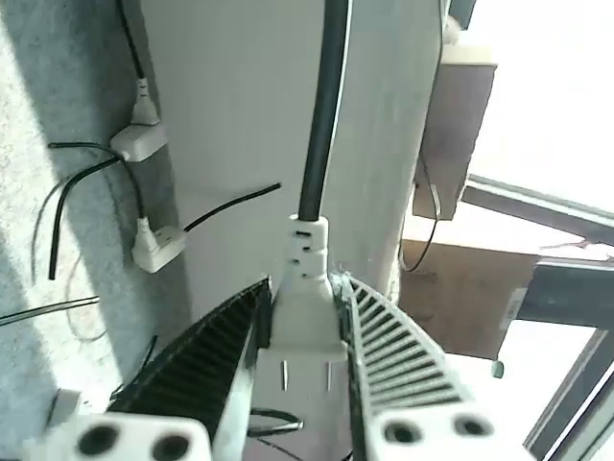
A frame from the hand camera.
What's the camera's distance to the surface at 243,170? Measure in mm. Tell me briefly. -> The surface at 243,170 has a depth from the camera of 473 millimetres.
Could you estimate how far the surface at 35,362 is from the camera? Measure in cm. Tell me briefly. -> The surface at 35,362 appears at a camera distance of 30.5 centimetres.
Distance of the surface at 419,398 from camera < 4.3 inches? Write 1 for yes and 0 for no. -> 1
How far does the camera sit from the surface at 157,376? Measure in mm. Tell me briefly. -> The camera is separated from the surface at 157,376 by 89 millimetres.
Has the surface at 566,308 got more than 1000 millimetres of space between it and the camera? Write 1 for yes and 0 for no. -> 0
